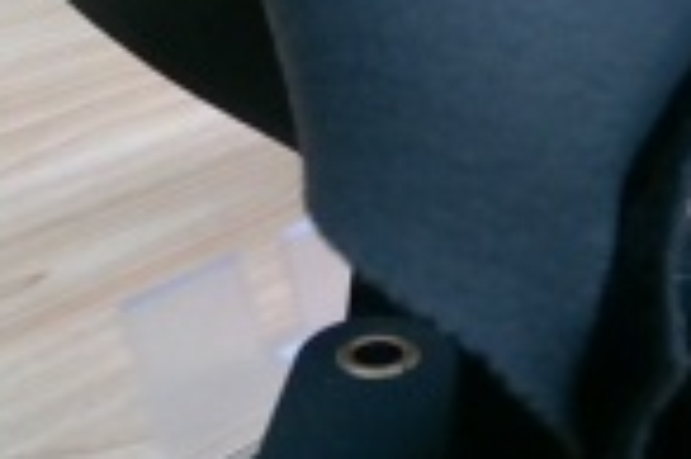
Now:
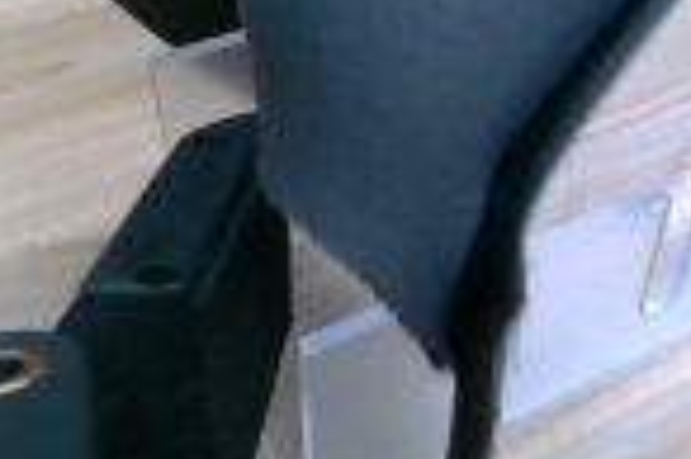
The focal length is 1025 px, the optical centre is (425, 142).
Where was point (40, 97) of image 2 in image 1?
[17, 310]
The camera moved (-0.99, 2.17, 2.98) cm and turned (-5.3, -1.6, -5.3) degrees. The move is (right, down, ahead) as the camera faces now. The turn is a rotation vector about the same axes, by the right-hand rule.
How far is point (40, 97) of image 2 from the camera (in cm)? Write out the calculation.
Same point in image 1: (17, 310)
Lens distortion: small
With the camera's turn undone = (17, 310) rotated by (5.3, 1.6, 5.3) degrees = (44, 177)
Parallax in y = 177 - 97 = 80 px
Pixels from centre = 177 - 142 = 35 px
Depth = (focal length * move down - pixels from centre * move ahead) / parallax = (1025 * 2.17 - 35 * 2.98) / 80 = (2224.25 - 104.3) / 80 = 2119.95 / 80 = 26.5 cm
